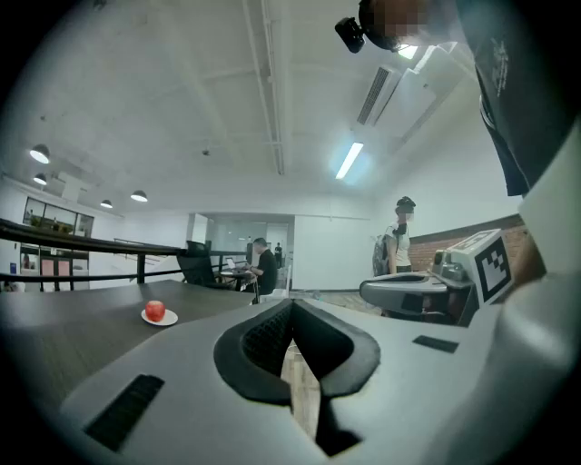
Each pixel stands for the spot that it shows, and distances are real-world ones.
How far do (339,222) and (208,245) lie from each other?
378.1 centimetres

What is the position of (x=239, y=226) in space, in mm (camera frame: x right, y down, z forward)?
(-2077, -183, 5259)

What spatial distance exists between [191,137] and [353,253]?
5149mm

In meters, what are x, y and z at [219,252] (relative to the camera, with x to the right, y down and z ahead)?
(-1.137, 0.329, 2.004)

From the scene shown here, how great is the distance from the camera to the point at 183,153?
2891mm

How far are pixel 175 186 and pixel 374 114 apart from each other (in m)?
5.525

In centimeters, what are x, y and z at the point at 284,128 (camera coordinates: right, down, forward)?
(-12.5, -190.8, 219.4)

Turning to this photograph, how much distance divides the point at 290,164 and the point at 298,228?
1.770 meters

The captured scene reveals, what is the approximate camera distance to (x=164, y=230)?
12.217ft

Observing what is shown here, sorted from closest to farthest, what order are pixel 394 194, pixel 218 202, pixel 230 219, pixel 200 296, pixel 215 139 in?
pixel 200 296 → pixel 215 139 → pixel 394 194 → pixel 218 202 → pixel 230 219

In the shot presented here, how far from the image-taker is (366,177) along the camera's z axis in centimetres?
363.6

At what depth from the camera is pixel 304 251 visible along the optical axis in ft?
11.850

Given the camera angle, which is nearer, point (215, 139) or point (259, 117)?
point (259, 117)

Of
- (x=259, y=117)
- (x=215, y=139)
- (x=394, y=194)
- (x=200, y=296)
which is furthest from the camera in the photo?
(x=394, y=194)

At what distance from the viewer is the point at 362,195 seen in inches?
151.22

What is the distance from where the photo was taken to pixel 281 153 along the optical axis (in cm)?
293.0

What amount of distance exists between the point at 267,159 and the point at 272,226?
2.584 metres

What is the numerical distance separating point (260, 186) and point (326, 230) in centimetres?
224.1

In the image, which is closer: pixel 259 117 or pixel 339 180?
pixel 259 117

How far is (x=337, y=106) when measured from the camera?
69.62 inches

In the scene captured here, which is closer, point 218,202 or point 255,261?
point 218,202

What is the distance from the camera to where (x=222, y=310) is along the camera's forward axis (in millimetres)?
606

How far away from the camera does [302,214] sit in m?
3.700
